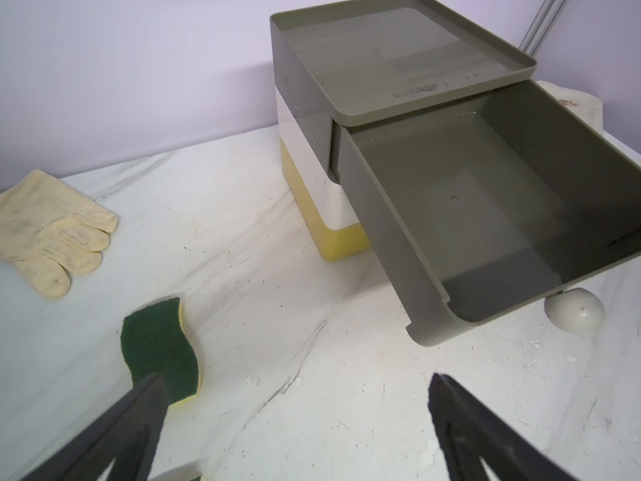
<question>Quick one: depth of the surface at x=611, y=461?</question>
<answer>288 mm</answer>
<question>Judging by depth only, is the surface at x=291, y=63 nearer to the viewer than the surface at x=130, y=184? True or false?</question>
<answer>True</answer>
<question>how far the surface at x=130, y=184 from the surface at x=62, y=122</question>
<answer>142 mm</answer>
